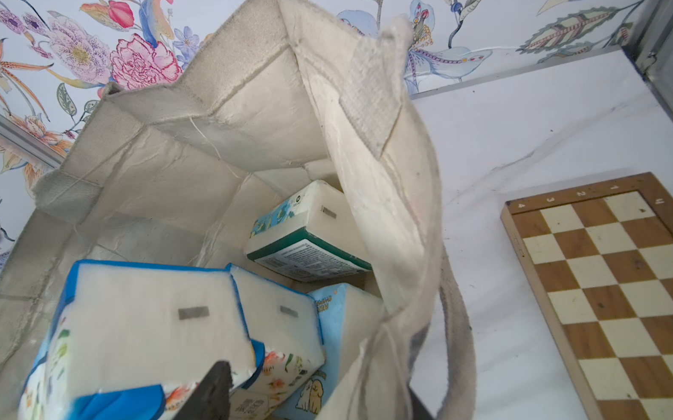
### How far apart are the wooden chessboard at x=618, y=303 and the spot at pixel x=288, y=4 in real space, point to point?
Around 33.1 centimeters

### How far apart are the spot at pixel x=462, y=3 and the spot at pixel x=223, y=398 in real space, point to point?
Around 51.7 centimeters

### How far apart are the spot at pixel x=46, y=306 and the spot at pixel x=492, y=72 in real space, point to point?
Around 62.7 centimeters

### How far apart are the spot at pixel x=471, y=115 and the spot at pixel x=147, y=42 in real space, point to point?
Around 53.8 centimeters

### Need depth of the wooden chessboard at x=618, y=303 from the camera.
Around 26.9 centimeters

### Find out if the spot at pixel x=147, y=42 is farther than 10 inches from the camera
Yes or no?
Yes

